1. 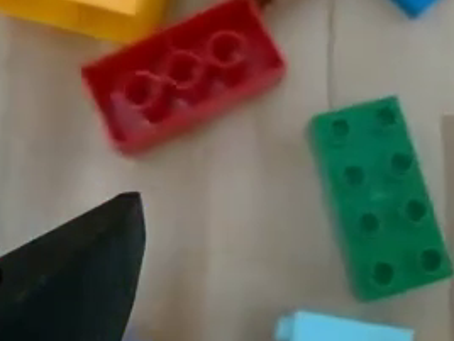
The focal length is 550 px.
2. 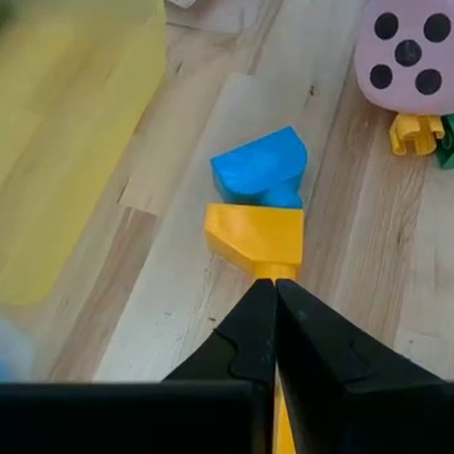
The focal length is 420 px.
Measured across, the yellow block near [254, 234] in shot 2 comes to 0.043 m.
